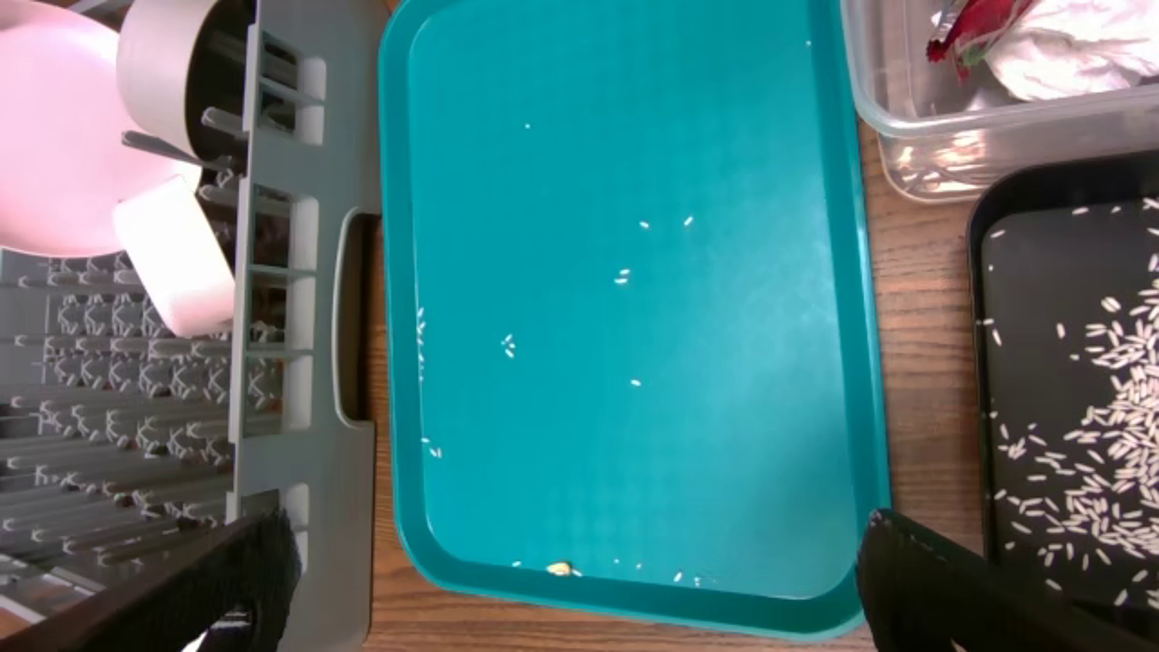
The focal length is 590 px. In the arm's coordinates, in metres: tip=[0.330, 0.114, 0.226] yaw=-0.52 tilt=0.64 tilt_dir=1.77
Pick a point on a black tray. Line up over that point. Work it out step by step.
Black tray: pixel (1083, 250)
Where the gripper would land: (774, 409)
Gap right in the picture: about 0.126 m
Gap up in the picture: about 0.073 m
Picture right, in the arm's axes = (cos(yaw), sin(yaw)) = (cos(-0.52), sin(-0.52)) = (0.868, -0.497)
Picture up, in the arm's axes = (-sin(yaw), cos(yaw)) = (0.497, 0.868)
Move = gap right * picture right + gap up * picture up = 0.126 * (0.868, -0.497) + 0.073 * (0.497, 0.868) = (0.146, 0.001) m
New position = tip + move = (0.330, 0.114) + (0.146, 0.001) = (0.476, 0.115) m
Distance to move = sqrt(0.146^2 + 0.001^2) = 0.146 m
Lined up before the move (within 0.02 m)? 0.146 >= 0.02, so no
